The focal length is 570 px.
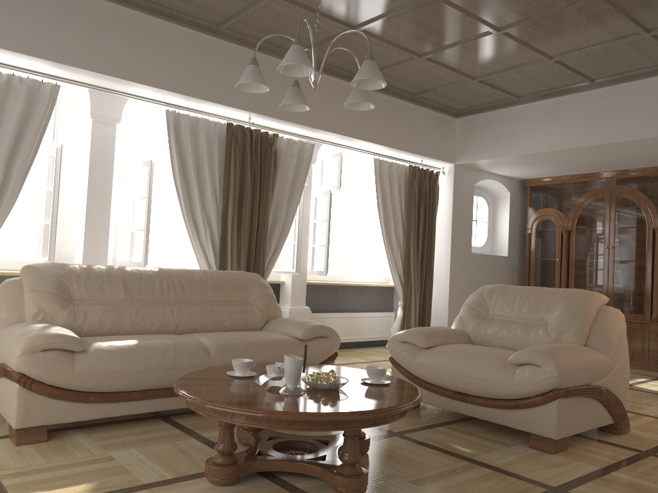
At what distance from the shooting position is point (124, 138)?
5.32 meters

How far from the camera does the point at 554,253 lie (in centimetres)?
736

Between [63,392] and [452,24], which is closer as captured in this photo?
[63,392]

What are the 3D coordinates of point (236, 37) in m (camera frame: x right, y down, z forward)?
(-0.79, -1.78, 4.85)

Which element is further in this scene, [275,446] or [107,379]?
[107,379]

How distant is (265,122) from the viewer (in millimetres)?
5365

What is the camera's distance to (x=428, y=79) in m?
5.72

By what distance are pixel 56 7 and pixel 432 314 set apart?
198 inches

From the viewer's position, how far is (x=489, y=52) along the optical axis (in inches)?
195

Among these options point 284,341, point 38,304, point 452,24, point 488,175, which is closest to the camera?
point 38,304

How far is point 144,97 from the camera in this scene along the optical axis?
14.8ft

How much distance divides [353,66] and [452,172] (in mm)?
2091

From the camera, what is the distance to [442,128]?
6.74 meters

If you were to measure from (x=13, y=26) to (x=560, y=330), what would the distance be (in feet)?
13.6

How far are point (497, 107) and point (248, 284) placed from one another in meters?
3.72

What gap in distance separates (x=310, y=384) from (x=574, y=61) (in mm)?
4063

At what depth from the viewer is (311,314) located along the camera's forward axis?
6091mm

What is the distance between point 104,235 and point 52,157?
74cm

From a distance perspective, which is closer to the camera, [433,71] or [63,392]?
[63,392]

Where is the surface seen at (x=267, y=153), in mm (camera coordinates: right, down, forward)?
(-569, -867, 5282)

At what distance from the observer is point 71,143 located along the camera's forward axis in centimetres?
492

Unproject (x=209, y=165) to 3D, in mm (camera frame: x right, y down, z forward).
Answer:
(-1041, -700, 4948)

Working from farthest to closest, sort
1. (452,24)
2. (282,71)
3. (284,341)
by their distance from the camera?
(452,24) > (284,341) > (282,71)
